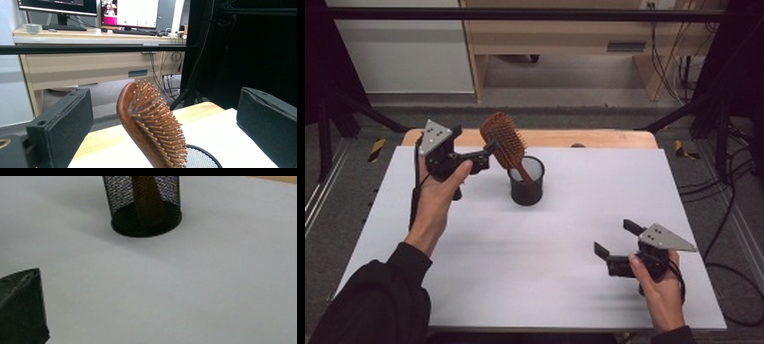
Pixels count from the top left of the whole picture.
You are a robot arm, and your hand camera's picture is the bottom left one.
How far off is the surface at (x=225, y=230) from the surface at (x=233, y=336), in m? 0.14
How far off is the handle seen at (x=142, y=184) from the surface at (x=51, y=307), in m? 0.14
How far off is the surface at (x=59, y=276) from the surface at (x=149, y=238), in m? 0.10
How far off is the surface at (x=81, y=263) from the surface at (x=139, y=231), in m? 0.07
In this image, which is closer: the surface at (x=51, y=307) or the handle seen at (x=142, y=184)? surface at (x=51, y=307)
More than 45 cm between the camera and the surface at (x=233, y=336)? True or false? False
